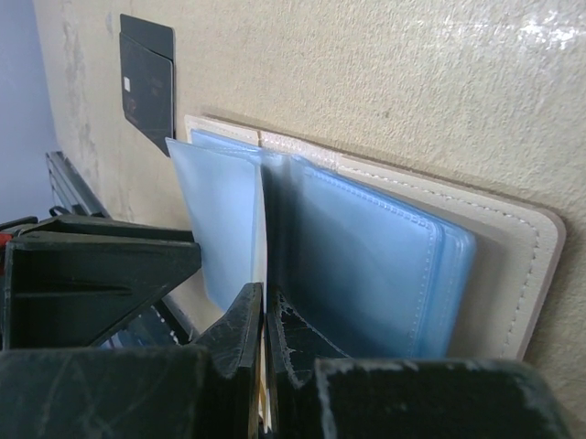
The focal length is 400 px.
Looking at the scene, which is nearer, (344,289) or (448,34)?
(448,34)

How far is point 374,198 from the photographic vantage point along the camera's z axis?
11.3 cm

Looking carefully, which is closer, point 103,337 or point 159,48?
point 103,337

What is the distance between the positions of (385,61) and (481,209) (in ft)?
0.148

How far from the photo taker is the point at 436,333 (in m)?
0.105

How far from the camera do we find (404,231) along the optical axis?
0.353 ft

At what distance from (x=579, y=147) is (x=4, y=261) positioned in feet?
0.670

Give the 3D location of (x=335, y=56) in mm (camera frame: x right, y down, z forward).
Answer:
(12, -48, 119)

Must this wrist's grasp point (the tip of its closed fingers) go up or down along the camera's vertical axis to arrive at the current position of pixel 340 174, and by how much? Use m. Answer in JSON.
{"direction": "up", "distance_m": 0.042}

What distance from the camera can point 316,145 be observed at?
0.132 meters

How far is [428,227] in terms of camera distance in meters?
0.100

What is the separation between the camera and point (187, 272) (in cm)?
18.7

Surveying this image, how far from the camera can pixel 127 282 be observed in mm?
180

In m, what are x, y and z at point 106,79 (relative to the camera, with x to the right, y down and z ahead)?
(-0.149, -0.112, 0.308)

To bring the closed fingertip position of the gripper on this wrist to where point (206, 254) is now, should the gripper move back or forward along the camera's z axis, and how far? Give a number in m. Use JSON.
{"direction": "forward", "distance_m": 0.049}

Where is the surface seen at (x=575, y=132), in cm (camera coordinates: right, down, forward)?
(5.3, -1.6, 7.7)

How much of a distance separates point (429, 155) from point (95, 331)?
162 millimetres

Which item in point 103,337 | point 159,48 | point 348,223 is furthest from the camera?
point 159,48

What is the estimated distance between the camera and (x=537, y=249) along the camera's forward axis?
86 mm

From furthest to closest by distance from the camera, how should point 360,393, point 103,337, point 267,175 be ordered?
point 103,337 > point 267,175 > point 360,393

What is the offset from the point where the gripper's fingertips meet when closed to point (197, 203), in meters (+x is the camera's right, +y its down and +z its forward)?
(-0.035, -0.036, 0.038)

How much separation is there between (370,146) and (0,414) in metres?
0.104

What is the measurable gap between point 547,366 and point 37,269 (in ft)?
0.611

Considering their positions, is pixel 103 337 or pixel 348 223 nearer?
pixel 348 223

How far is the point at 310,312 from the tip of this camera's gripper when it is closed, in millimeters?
19

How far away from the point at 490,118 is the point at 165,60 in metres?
0.174

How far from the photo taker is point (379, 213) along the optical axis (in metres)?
0.113
